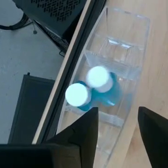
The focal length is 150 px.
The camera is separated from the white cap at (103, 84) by 14.6 centimetres.
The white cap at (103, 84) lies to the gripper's left.
